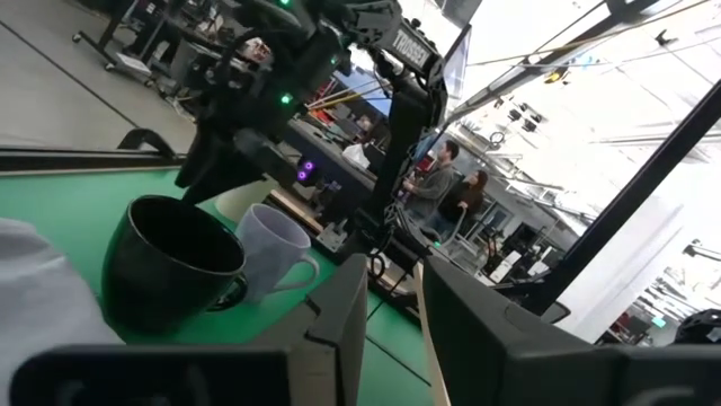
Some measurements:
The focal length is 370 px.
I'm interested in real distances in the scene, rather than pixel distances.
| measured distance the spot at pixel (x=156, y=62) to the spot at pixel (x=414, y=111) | 3.938m |
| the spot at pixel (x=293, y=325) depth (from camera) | 0.064m |
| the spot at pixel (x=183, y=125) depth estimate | 3.441m |
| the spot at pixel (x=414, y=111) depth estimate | 0.572m |
